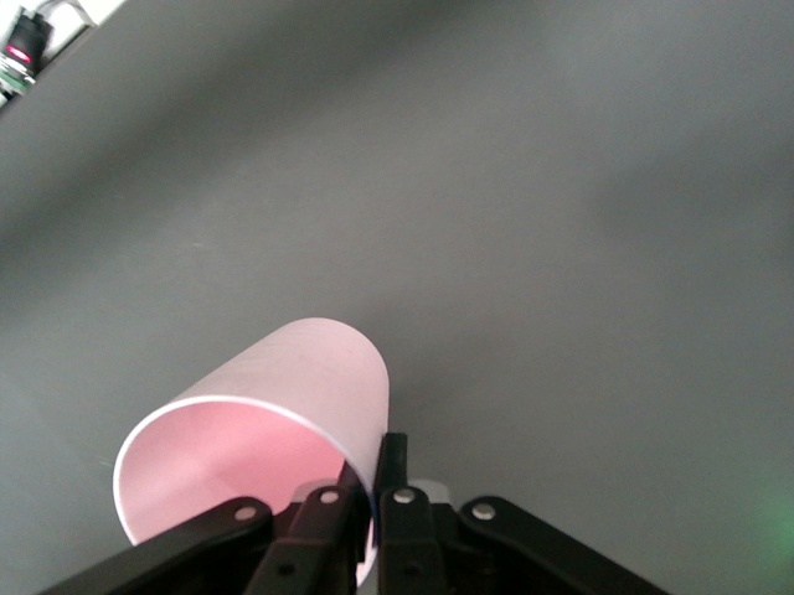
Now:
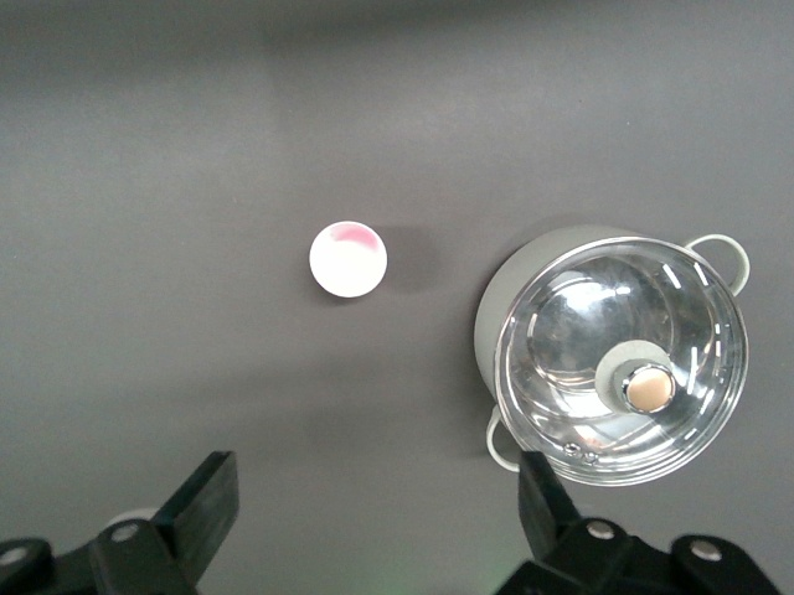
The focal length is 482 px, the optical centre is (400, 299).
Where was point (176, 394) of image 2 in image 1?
[515, 363]
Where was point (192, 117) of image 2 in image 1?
[456, 70]
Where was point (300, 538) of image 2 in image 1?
[679, 466]
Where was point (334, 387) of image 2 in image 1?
[684, 302]
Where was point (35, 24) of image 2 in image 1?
[277, 47]
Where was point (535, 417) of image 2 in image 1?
out of view
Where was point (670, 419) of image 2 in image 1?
out of view
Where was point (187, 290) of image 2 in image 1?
[500, 256]
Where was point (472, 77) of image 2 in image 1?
out of view
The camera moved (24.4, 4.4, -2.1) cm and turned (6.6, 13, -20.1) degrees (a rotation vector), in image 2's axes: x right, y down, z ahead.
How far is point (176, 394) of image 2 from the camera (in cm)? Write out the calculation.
Match in image 1: (515, 363)
Lens distortion: small
With the camera's turn undone = (515, 363) rotated by (-6.6, -13, 20.1) degrees = (368, 435)
Parallax in x = 368 - 176 = 192 px
Pixels from centre = 368 - 400 = -32 px
Depth = (focal length * move right - pixels from centre * move ahead) / parallax = (482 * 24.4 - (-32) * (-2.1)) / 192 = (11760.8 - 67.2) / 192 = 11693.6 / 192 = 60.9 cm
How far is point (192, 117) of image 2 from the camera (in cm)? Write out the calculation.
Match in image 1: (456, 70)
Lens distortion: small
With the camera's turn undone = (456, 70) rotated by (-6.6, -13, 20.1) degrees = (410, 149)
Parallax in x = 410 - 192 = 218 px
Pixels from centre = 410 - 400 = 10 px
Depth = (focal length * move right - pixels from centre * move ahead) / parallax = (482 * 24.4 - 10 * (-2.1)) / 218 = (11760.8 - (-21)) / 218 = 11781.8 / 218 = 54.0 cm
